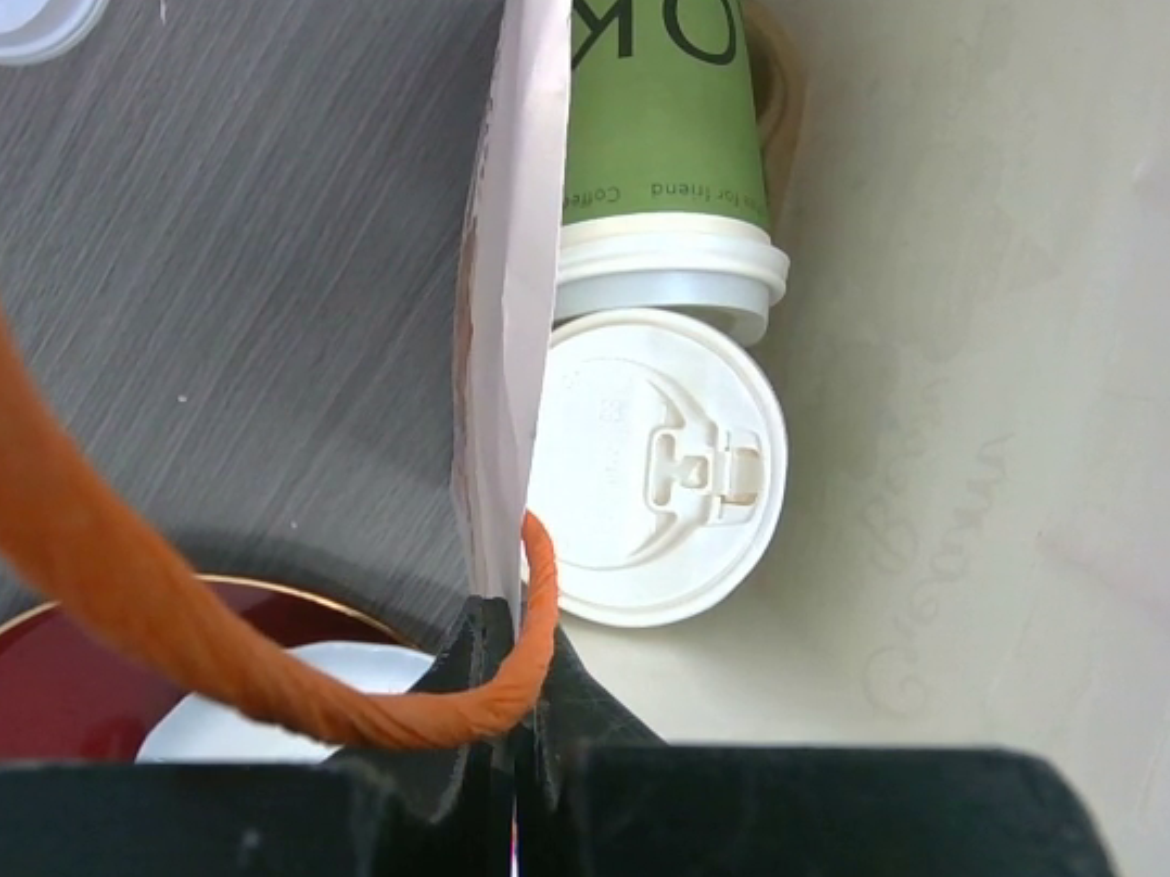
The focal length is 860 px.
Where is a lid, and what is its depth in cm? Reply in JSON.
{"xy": [660, 461], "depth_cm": 23.3}
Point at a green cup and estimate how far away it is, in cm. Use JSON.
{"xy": [665, 131], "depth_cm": 24.3}
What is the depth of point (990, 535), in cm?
19.4
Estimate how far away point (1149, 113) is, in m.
0.160
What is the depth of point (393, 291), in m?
0.364
